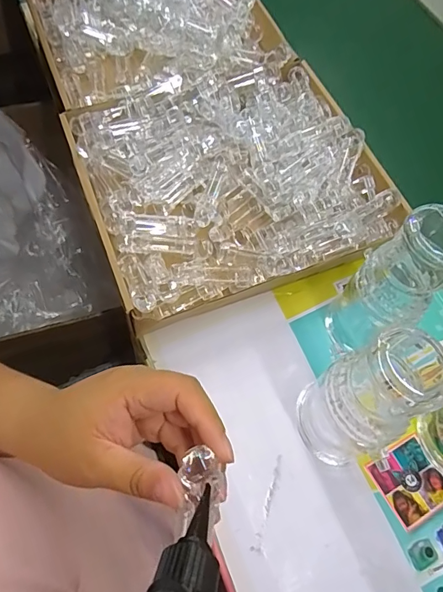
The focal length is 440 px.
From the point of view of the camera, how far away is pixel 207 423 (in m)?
0.226

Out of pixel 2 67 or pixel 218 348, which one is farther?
pixel 2 67

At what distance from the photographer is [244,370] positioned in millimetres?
431

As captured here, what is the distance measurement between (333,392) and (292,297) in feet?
0.548

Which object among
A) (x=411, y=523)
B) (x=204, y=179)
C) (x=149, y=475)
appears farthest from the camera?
(x=204, y=179)

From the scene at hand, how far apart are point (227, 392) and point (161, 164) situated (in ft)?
0.826

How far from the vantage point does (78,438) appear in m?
0.235

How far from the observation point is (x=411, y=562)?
1.216 ft

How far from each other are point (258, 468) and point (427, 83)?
2.415 ft

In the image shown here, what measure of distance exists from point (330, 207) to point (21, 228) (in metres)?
0.468

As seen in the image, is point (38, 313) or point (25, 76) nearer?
point (38, 313)

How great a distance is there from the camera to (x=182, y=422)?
0.254m

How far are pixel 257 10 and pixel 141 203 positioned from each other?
0.365 metres

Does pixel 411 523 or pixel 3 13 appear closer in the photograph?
pixel 411 523

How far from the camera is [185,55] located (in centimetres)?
58.0

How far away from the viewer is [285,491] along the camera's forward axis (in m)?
0.390

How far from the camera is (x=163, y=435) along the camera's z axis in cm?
26.0

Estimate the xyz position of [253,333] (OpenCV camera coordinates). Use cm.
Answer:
(3.2, 3.8, 44.8)

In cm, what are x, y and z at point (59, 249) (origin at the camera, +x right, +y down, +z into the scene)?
(-25.2, -7.3, 68.8)

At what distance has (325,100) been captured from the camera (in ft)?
1.760

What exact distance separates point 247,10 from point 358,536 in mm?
659

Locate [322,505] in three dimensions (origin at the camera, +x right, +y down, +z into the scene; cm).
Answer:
(8.9, 18.4, 38.6)

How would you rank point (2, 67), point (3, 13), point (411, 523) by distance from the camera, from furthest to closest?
point (2, 67) > point (3, 13) > point (411, 523)
